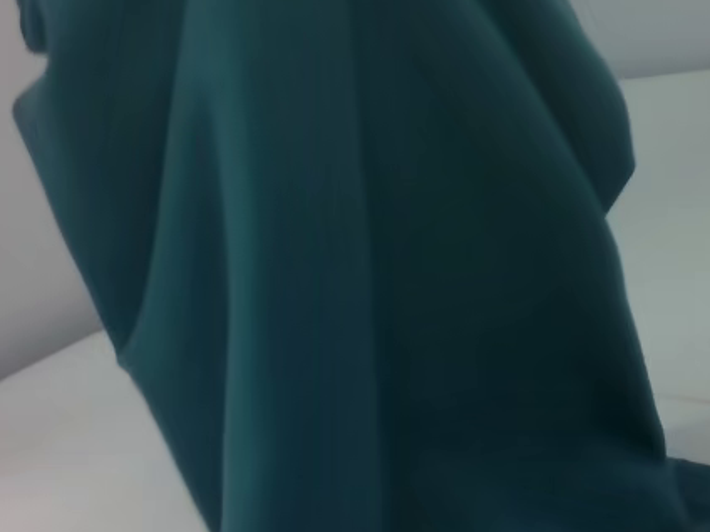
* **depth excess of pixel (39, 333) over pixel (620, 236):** 4.9 in
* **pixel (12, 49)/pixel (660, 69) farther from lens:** pixel (660, 69)
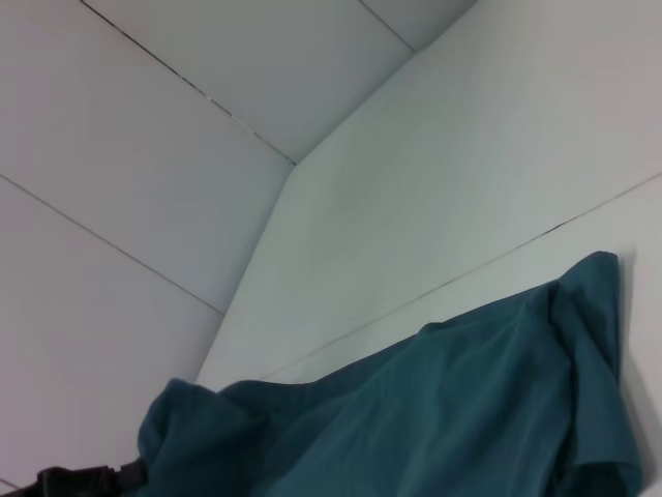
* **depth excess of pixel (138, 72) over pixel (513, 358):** 34.3 in
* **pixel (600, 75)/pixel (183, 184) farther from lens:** pixel (183, 184)
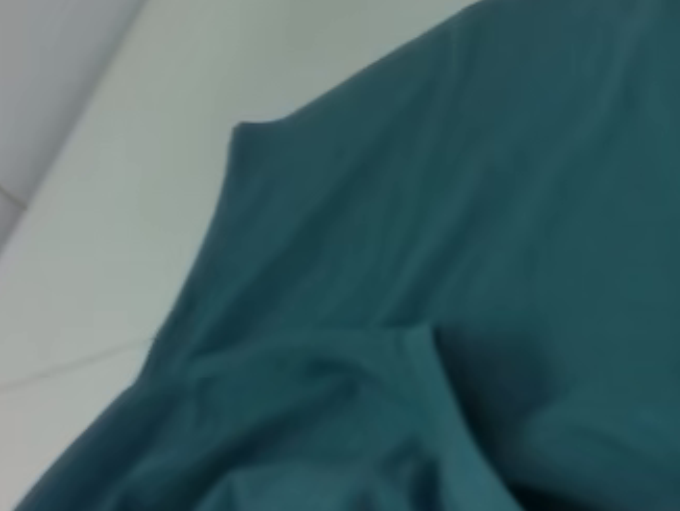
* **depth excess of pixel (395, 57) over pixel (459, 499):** 11.1 in
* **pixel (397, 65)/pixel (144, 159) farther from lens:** pixel (144, 159)
